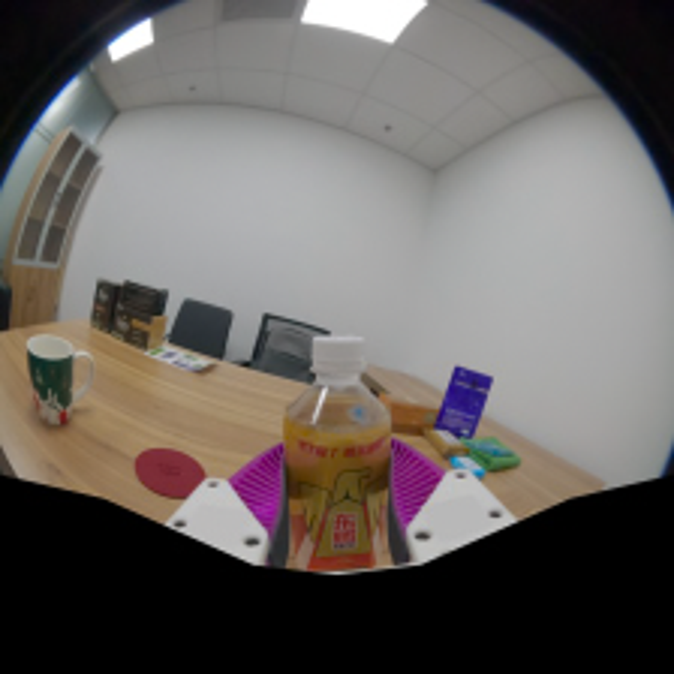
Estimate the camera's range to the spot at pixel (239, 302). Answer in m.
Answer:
Approx. 1.71 m.
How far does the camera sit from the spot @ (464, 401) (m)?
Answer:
Approx. 0.62 m.
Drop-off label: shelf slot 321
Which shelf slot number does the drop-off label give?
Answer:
The label gives shelf slot 321.
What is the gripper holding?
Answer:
The gripper is holding a plastic drink bottle.
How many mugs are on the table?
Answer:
There is one mug on the table.
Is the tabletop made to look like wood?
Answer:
Yes, the tabletop has a wood-grain look.
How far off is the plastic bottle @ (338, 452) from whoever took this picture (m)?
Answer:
Approx. 0.10 m.
